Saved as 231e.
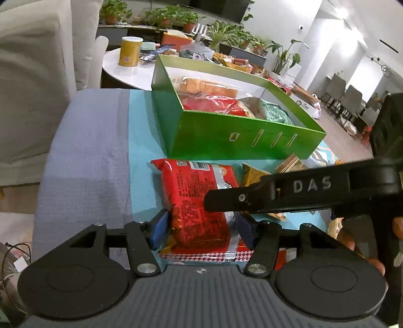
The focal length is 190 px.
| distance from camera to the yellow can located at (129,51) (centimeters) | 58.1 |
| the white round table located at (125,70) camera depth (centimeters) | 59.9 |
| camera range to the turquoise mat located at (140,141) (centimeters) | 22.7 |
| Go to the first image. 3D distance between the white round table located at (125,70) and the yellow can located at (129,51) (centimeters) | 7.9 |
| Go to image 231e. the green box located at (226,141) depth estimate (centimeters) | 22.0 |
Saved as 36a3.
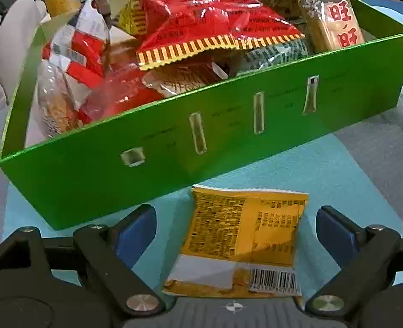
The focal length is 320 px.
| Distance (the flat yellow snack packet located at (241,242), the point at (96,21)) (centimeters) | 17.7 |
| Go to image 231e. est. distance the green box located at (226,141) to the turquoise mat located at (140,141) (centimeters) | 10.5 |
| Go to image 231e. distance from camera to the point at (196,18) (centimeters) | 173.2 |
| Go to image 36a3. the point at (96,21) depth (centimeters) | 20.4 |
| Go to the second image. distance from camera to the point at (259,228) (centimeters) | 16.0 |
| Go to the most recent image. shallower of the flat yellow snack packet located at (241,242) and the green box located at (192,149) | flat yellow snack packet |
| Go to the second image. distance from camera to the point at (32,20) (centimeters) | 71.2 |
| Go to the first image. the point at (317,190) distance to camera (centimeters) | 7.4 |
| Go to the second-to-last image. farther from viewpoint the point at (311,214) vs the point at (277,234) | point at (311,214) |
